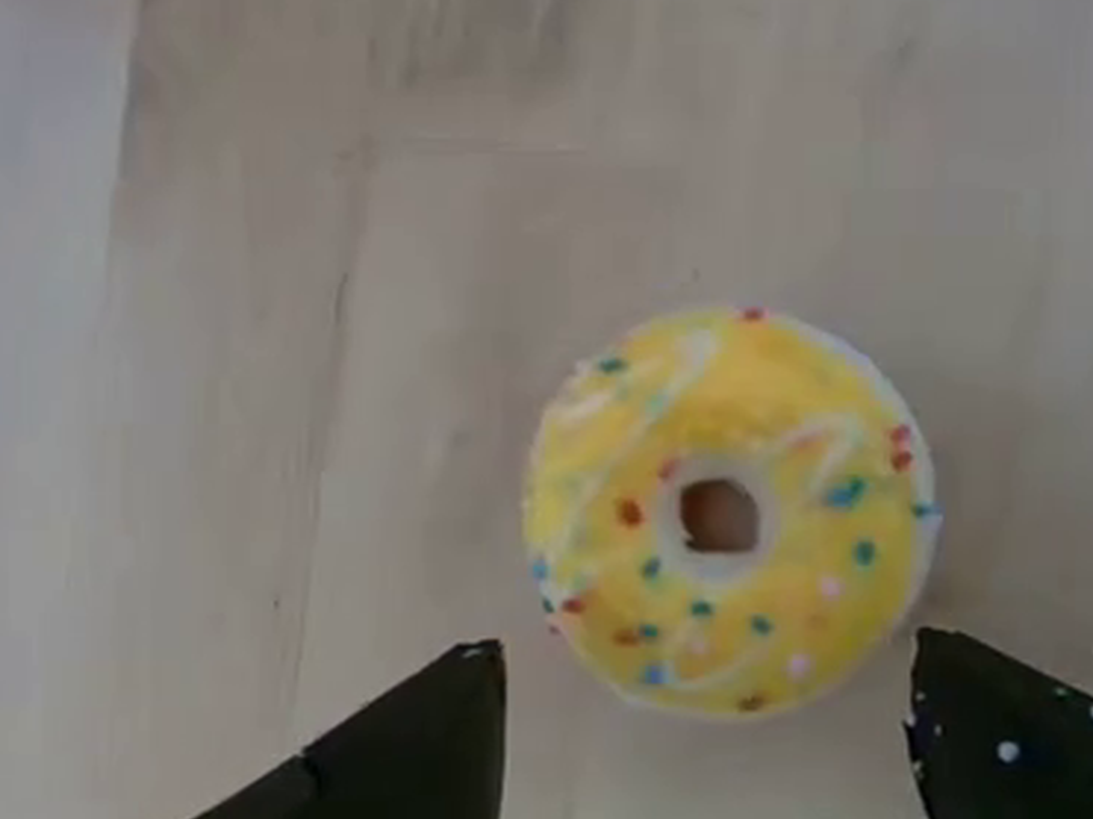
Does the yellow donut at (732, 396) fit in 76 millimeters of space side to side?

Yes

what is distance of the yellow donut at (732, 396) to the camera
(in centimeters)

The camera is 10.7 centimeters from the yellow donut at (732, 396).

